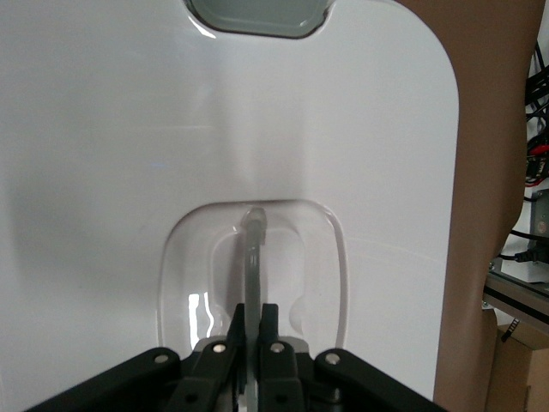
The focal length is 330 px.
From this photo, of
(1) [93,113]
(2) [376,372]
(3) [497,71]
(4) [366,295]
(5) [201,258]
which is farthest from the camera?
(3) [497,71]

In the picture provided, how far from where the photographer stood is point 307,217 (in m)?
0.17

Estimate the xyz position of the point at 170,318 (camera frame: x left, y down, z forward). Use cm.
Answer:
(5.3, 5.4, 16.3)

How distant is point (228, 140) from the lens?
0.15 meters

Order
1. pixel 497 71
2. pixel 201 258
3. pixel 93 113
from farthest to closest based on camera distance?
pixel 497 71, pixel 201 258, pixel 93 113

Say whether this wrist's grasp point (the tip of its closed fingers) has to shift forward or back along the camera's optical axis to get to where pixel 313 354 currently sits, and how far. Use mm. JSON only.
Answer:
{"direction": "forward", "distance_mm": 20}

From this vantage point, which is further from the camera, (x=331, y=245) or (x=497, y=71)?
(x=497, y=71)

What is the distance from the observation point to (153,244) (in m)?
0.15

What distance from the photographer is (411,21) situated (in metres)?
0.16

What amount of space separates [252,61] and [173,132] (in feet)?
0.15

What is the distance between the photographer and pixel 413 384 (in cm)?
20.9

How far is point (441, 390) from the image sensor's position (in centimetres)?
50.5

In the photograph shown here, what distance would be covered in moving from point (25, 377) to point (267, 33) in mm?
195

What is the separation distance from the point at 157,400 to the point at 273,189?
3.84 inches

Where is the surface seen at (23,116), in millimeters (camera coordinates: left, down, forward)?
(100, -37, 130)

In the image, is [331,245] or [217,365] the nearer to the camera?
[217,365]

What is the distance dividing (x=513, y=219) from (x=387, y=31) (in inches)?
17.19

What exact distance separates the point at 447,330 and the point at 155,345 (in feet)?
1.49

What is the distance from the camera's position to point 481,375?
1.720ft

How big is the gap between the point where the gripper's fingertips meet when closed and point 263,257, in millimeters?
39

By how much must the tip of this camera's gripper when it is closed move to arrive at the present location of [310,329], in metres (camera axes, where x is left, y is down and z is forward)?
(-0.029, 0.003, 0.017)

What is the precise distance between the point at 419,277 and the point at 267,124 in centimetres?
12.3

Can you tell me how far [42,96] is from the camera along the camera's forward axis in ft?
0.43

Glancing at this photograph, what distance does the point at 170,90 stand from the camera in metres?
0.14

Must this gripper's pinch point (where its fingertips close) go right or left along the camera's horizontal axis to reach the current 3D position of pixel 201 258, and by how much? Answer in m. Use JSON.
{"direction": "left", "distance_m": 0.027}

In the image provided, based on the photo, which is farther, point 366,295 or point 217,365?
point 366,295

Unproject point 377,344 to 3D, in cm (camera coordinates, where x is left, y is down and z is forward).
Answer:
(-5.8, 7.8, 19.2)
